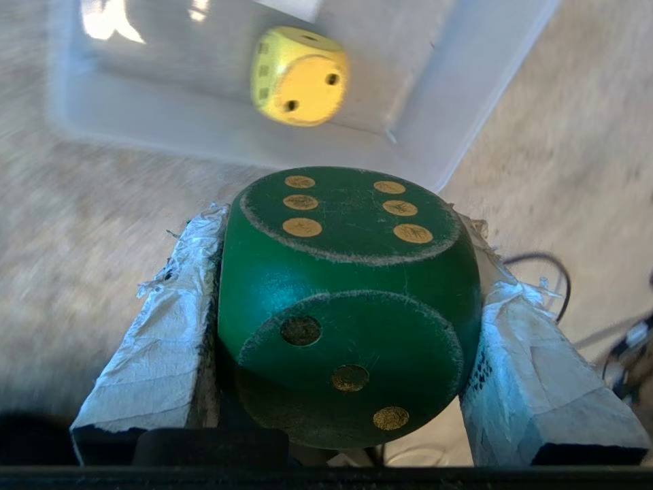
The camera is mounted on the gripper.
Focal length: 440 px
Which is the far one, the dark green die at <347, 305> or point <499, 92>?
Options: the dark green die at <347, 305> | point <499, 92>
point <499, 92>
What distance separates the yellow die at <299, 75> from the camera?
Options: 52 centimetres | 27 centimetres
27 centimetres
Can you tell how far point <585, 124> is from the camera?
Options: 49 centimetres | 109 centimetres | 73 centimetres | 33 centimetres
49 centimetres
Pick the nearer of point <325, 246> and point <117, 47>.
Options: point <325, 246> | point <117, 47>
point <325, 246>
